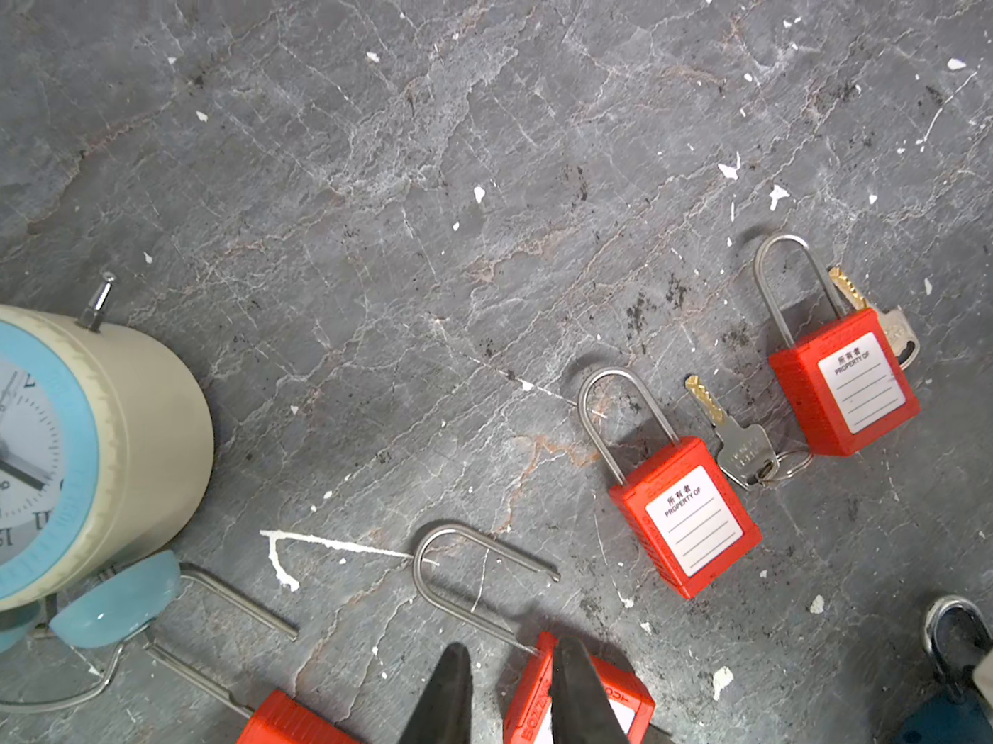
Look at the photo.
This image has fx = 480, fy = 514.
**Turn the picture upside down. Is the red padlock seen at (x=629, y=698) now to the left or right of the alarm clock?**
left

**If the alarm clock were pushed straight toward the red padlock, which way would it move from the camera's view, left or right?**
right

**Would `dist(the alarm clock) < dist(the key seen at (x=747, y=458))` evaluate to true, with dist measured from the camera?**
yes

**Towing the key seen at (x=747, y=458) and the alarm clock away from the lens together, is the alarm clock the trailing one?**
yes

**Assuming grippers parked at each side edge of the image and the closer one picks things up, will the left gripper pick up the key seen at (x=747, y=458)?**
no

**If you stood in front of the camera, facing it, which way, left or right, would you turn your head to look straight at the key seen at (x=747, y=458)?**
left

